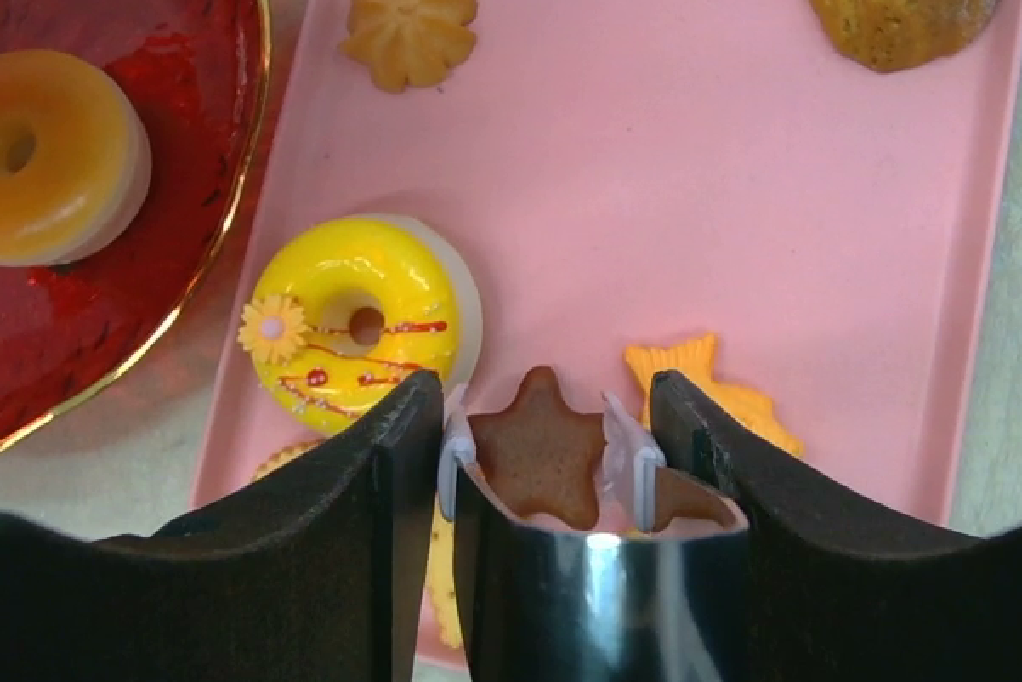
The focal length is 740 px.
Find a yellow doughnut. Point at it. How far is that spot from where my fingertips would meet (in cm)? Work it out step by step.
Where the fingertips would meet: pixel (546, 387), depth ≈ 15.0 cm
Yellow doughnut: pixel (28, 145), depth ≈ 22.2 cm
Forward = object depth - fingertip depth = 22.2 - 15.0 = 7.2 cm
Right of the fingertips ≈ -15.8 cm
Down from the fingertips ≈ -6.6 cm
Total distance = √(forward² + right² + down²) = √(7.2² + (-15.8)² + (-6.6)²) = 18.6 cm
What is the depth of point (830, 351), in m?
0.22
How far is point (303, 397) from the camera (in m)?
0.21
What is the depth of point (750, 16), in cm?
23.6
